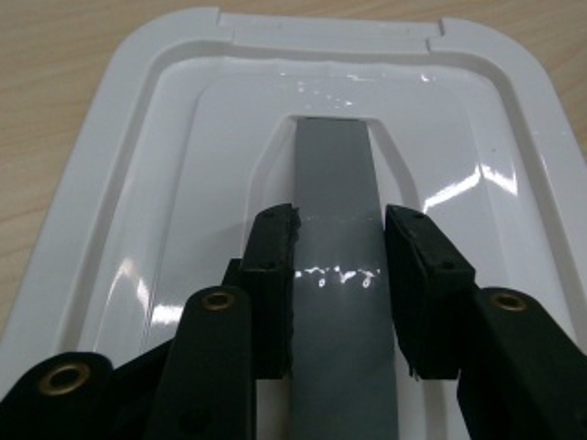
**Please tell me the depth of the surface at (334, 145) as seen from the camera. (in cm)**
Maybe 11.9cm.

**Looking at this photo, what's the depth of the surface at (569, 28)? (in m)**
Roughly 0.225m from the viewpoint.

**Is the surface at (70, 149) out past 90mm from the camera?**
Yep

